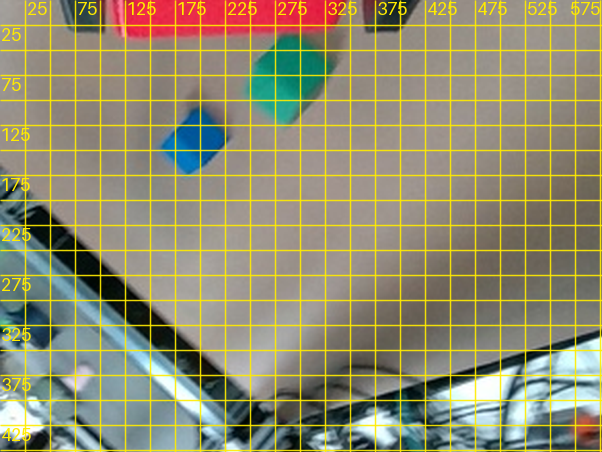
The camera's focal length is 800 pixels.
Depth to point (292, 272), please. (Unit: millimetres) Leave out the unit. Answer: 1034
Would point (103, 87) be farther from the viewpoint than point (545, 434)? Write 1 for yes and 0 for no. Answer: 1
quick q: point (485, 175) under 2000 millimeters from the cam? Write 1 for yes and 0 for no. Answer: 1
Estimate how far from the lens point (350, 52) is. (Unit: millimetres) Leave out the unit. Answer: 657
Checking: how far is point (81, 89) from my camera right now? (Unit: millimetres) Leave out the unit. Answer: 1043
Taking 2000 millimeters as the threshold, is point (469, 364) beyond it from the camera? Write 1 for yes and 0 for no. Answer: 0
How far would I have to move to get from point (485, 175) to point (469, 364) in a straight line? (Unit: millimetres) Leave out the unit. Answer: 317
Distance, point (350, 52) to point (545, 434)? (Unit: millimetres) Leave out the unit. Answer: 459
